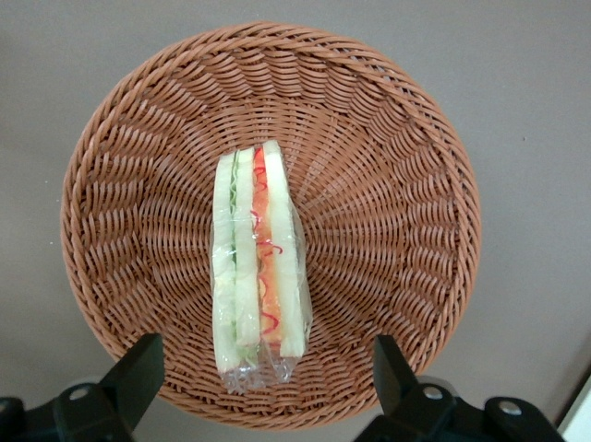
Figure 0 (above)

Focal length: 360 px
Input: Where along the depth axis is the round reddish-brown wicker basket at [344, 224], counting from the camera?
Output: about 11.2 inches
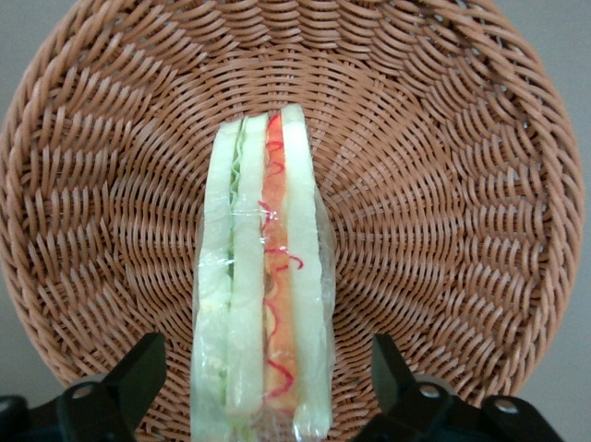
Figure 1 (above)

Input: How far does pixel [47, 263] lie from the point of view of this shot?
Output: about 7.7 inches
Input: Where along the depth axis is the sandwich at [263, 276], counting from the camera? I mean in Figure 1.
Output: about 5.4 inches
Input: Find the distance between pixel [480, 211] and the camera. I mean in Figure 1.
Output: about 8.0 inches
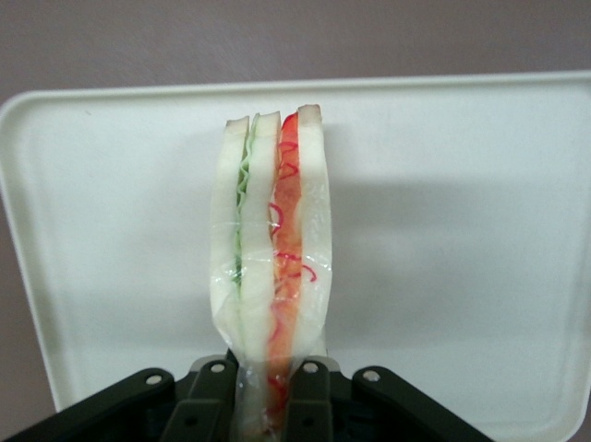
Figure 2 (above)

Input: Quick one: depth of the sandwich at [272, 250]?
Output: about 5.4 inches
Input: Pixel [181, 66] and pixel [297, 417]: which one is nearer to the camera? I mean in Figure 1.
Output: pixel [297, 417]
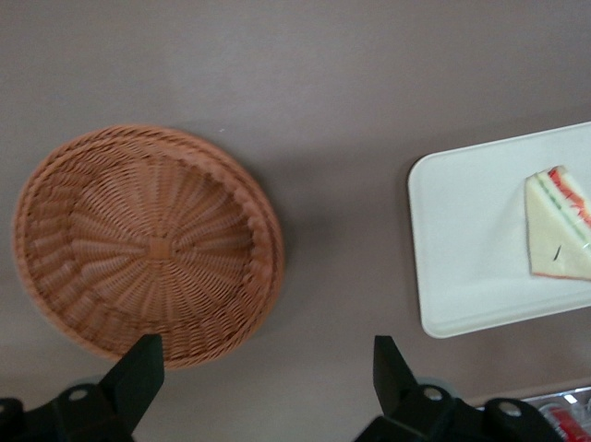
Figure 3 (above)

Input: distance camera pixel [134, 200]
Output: about 16.4 inches
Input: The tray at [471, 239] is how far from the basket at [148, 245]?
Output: about 16.4 inches
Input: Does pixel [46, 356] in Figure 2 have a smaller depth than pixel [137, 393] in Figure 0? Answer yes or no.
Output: no
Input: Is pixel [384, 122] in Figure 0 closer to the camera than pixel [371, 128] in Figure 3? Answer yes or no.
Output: yes
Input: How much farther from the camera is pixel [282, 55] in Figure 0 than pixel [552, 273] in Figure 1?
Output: 2.3 inches
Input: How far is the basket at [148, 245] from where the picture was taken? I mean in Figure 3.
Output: about 17.0 inches
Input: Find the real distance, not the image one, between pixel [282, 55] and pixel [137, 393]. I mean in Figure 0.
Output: about 8.1 inches
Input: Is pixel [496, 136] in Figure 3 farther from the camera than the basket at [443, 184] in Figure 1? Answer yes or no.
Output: yes
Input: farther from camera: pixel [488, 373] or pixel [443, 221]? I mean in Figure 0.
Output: pixel [488, 373]
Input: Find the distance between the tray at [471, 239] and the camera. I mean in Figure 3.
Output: about 18.8 inches
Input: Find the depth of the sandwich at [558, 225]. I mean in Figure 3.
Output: about 16.7 inches
